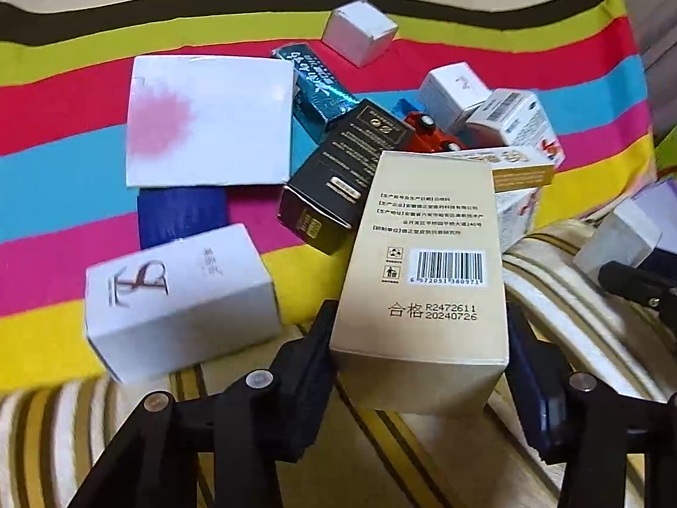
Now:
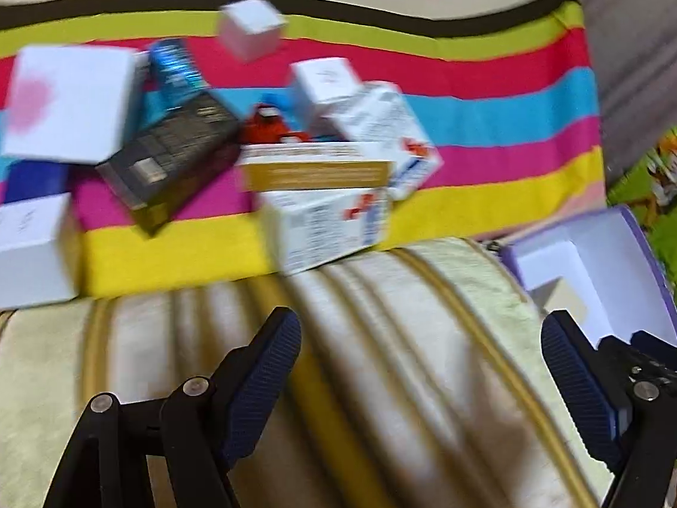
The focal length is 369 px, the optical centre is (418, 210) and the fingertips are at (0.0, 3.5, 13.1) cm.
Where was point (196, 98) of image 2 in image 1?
[359, 109]
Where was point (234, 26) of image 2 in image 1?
[353, 31]
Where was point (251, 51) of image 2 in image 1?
[367, 55]
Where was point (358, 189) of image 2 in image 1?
[529, 189]
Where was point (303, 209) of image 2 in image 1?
[500, 212]
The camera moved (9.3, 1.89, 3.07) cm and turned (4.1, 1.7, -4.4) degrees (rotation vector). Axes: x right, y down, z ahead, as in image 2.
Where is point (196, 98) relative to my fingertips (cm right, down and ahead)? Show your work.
In image 1: (359, 109)
Lens distortion: too large to triangulate
Estimated depth: about 17.9 cm
Right of the camera: about -12.9 cm
Down from the camera: about -6.5 cm
From the fingertips = (right, down, depth) - fingertips = (-12.9, -6.5, 17.9) - (0.0, 3.5, 13.1) = (-12.9, -10.0, 4.8) cm
Would closing now pinch that exact spot? no
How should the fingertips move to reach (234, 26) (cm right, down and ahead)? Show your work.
In image 1: (353, 31)
Lens distortion: too large to triangulate
Estimated depth: about 23.7 cm
Right of the camera: about -14.5 cm
Down from the camera: about -14.4 cm
From the fingertips = (right, down, depth) - fingertips = (-14.5, -14.4, 23.7) - (0.0, 3.5, 13.1) = (-14.5, -17.9, 10.6) cm
Would closing now pinch that exact spot? no
